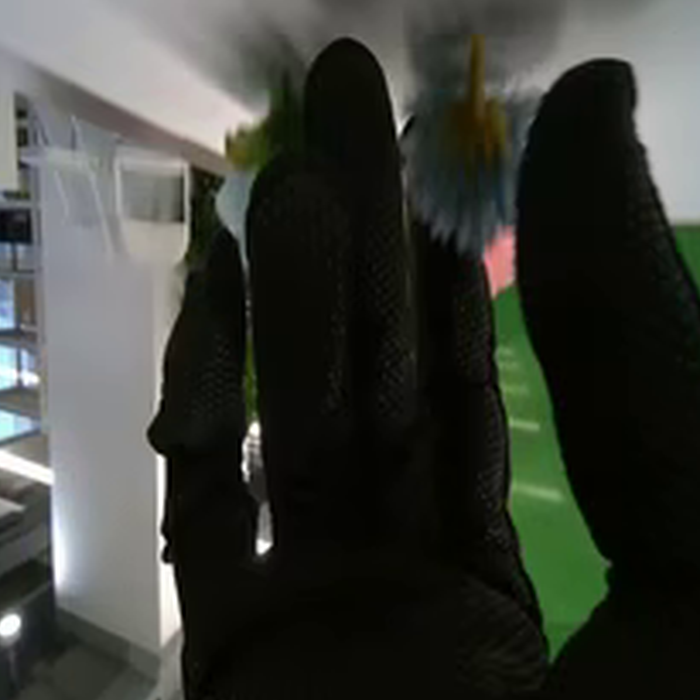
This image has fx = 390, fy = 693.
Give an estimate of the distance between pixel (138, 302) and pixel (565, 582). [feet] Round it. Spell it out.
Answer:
Eight feet
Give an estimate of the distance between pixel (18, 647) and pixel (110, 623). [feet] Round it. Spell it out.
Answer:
Three feet
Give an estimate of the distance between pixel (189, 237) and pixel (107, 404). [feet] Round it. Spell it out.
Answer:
Three feet
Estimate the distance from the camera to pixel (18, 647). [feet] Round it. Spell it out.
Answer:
Ten feet
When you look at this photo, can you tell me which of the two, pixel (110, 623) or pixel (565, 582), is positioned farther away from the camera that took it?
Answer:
Pixel (110, 623)
